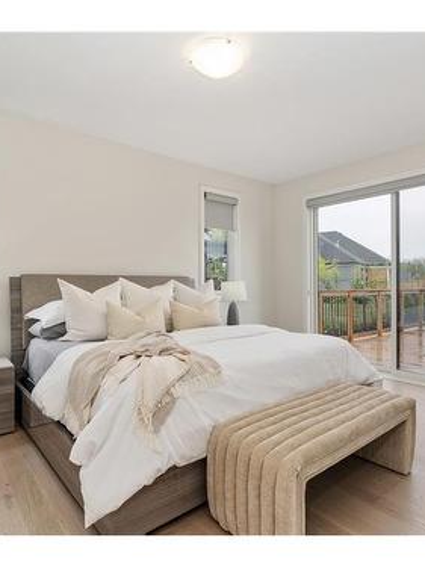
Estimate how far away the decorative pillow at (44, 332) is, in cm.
269.1
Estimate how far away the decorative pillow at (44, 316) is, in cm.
269.5
